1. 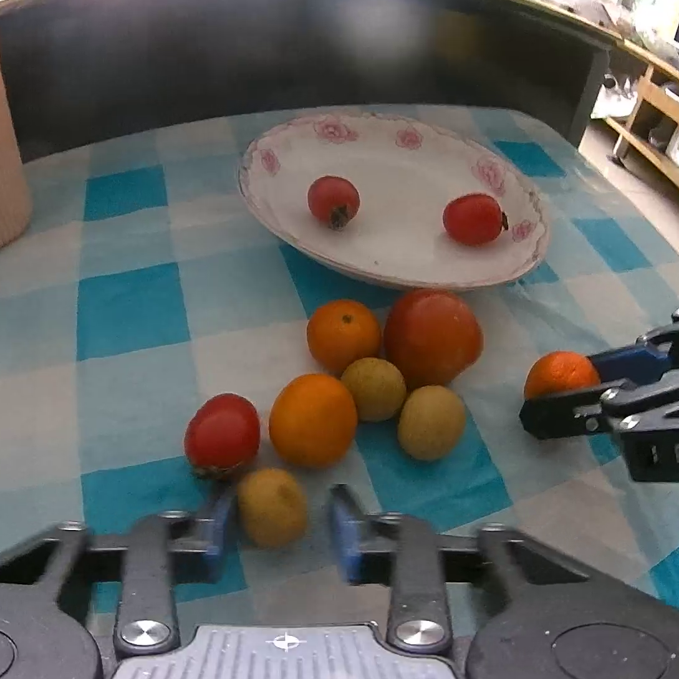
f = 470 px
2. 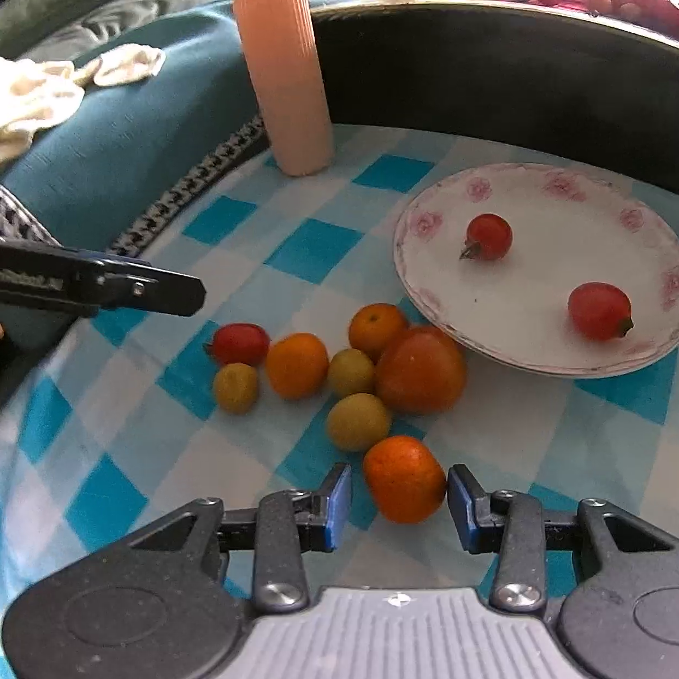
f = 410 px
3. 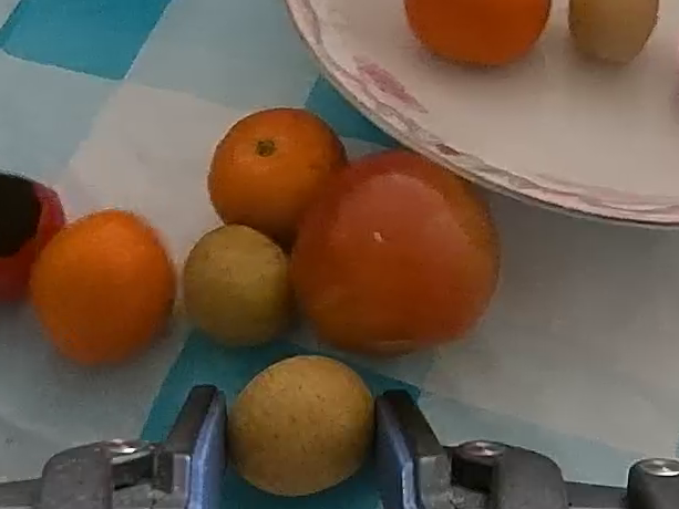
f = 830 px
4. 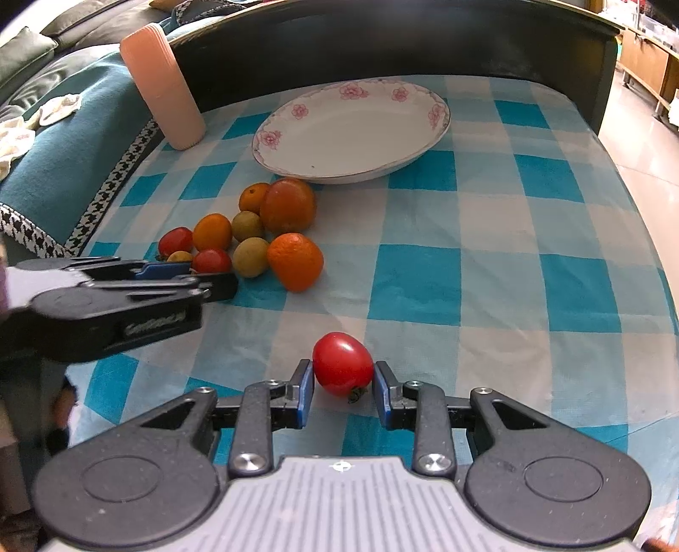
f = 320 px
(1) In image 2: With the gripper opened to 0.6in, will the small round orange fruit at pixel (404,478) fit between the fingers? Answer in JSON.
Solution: {"estimate": false}
